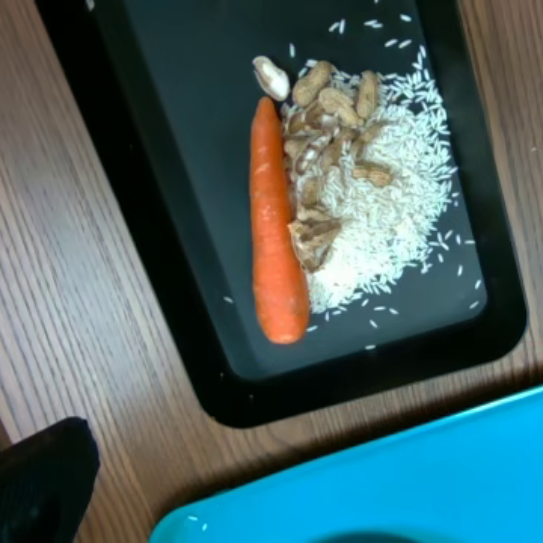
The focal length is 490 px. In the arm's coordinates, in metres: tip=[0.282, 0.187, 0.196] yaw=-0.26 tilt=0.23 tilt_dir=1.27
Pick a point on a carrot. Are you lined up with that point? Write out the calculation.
Carrot: at (279, 285)
Where the gripper would land: (326, 262)
Gap right in the image ≈ -0.026 m
Gap up in the image ≈ -0.013 m
Image right, in the arm's axes = (cos(yaw), sin(yaw)) = (cos(-0.26), sin(-0.26)) = (0.966, -0.257)
Image up, in the arm's axes = (-sin(yaw), cos(yaw)) = (0.257, 0.966)
Move = gap right × image right + gap up × image up = -0.026 × (0.966, -0.257) + (-0.013) × (0.257, 0.966) = (-0.028, -0.006) m
Target = tip + move = (0.282, 0.187) + (-0.028, -0.006) = (0.254, 0.181) m
Length of the move = √((-0.028)² + (-0.006)²) = 0.029 m
Lined up (within 0.02 m)? 0.029 ≥ 0.02, so no
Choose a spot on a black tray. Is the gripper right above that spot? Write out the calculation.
Black tray: at (156, 55)
Where the gripper would land: (326, 262)
Gap right in the image ≈ -0.094 m
Gap up in the image ≈ 0.109 m
Image right, in the arm's axes = (cos(yaw), sin(yaw)) = (cos(-0.26), sin(-0.26)) = (0.966, -0.257)
Image up, in the arm's axes = (-sin(yaw), cos(yaw)) = (0.257, 0.966)
Move = gap right × image right + gap up × image up = -0.094 × (0.966, -0.257) + 0.109 × (0.257, 0.966) = (-0.063, 0.129) m
Target = tip + move = (0.282, 0.187) + (-0.063, 0.129) = (0.219, 0.316) m
Length of the move = √((-0.063)² + 0.129²) = 0.144 m
Lined up (within 0.02 m)? 0.144 ≥ 0.02, so no
